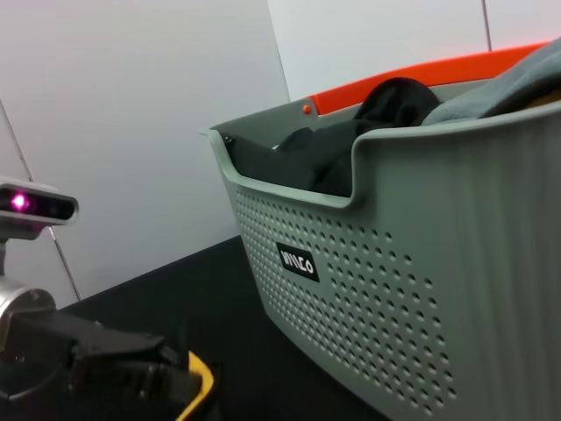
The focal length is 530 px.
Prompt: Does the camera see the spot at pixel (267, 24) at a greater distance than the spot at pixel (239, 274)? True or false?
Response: true

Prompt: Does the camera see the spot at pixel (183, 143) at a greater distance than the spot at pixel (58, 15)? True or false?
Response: true

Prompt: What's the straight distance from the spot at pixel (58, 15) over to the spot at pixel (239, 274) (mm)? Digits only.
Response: 379

